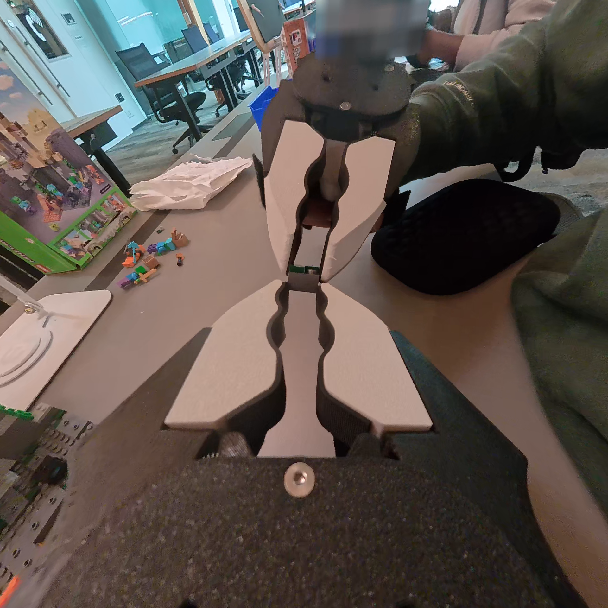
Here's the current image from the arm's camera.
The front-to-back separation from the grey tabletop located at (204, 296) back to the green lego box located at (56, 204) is 95 mm.
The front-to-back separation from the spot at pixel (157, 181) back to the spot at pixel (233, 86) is 2927 mm.
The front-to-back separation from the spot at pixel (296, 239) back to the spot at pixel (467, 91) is 101 mm.
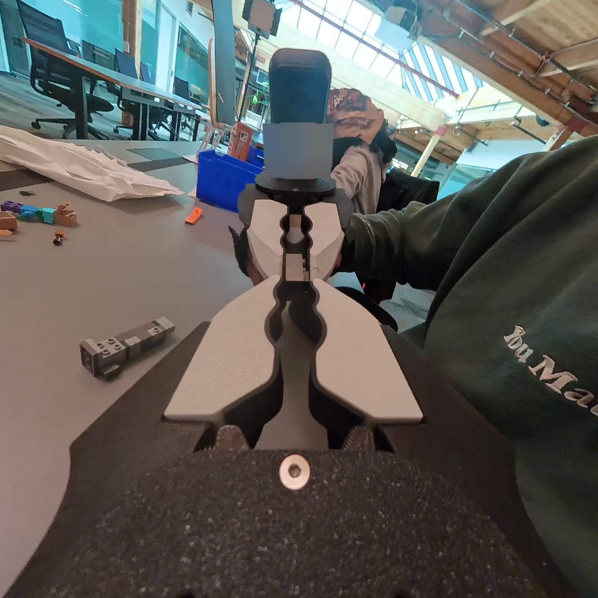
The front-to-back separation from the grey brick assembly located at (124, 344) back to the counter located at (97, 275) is 75 mm.
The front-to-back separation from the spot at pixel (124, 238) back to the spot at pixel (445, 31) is 3370 mm.
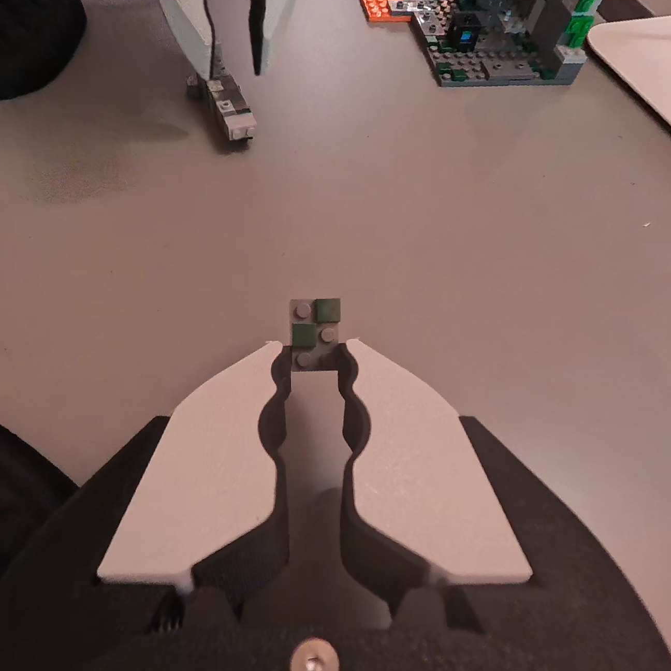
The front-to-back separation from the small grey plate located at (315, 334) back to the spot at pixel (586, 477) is 33 mm.
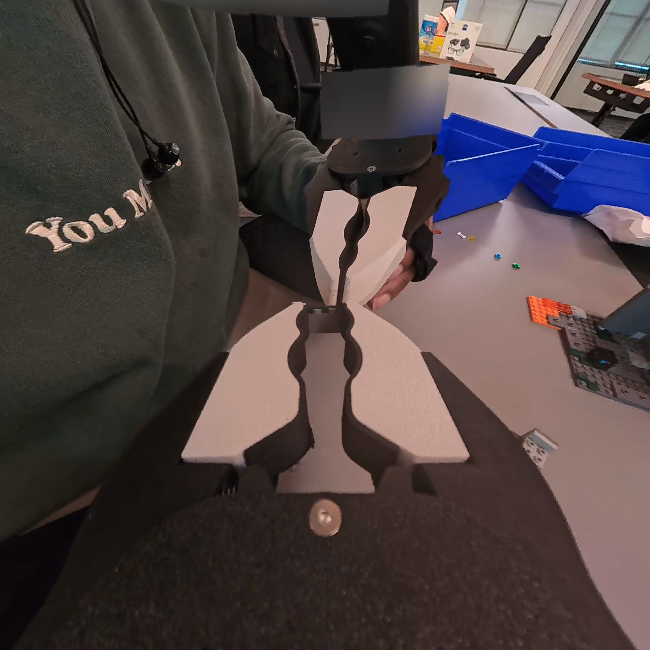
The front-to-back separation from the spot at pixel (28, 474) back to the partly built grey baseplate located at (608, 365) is 125 mm.
